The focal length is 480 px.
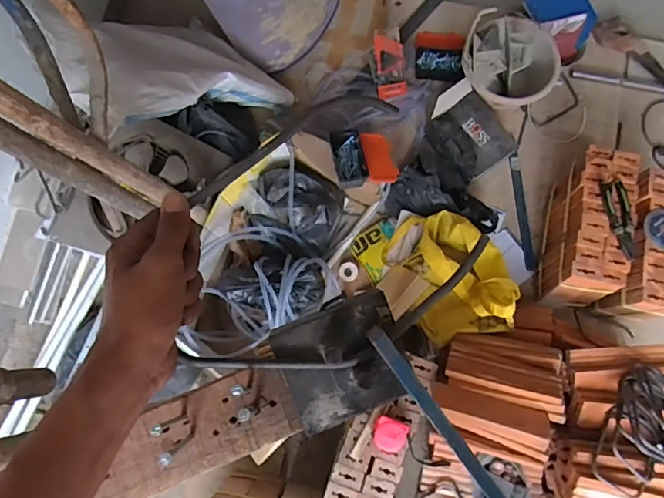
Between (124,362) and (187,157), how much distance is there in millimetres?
1062

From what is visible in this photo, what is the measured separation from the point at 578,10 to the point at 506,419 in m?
1.111

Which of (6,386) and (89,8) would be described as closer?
(6,386)

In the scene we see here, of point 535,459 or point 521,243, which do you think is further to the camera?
point 521,243

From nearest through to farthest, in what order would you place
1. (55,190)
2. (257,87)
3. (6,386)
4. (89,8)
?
(6,386), (55,190), (257,87), (89,8)

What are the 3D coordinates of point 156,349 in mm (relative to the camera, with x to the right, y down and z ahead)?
(-105, 60, 290)

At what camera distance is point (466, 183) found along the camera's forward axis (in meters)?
1.310

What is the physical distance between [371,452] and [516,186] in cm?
83.9

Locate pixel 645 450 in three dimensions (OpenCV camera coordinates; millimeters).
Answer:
(596, 383, 900)

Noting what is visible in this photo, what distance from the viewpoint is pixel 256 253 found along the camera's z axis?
1248mm

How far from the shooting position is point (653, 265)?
3.562ft

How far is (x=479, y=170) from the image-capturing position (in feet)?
4.253

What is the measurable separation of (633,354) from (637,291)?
0.145m

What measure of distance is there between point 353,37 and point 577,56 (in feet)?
2.167

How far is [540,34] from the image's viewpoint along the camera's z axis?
1260 mm

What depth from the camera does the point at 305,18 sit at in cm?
133.1

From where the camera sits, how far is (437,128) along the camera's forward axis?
4.292 feet

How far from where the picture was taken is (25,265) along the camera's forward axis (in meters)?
1.201

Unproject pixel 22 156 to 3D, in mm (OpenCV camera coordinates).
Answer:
(-469, -140, 741)

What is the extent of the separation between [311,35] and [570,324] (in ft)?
3.492

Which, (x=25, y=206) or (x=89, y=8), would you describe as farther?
(x=89, y=8)

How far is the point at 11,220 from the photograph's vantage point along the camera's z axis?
4.004 feet

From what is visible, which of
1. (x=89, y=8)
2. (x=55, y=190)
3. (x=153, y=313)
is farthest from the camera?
(x=89, y=8)
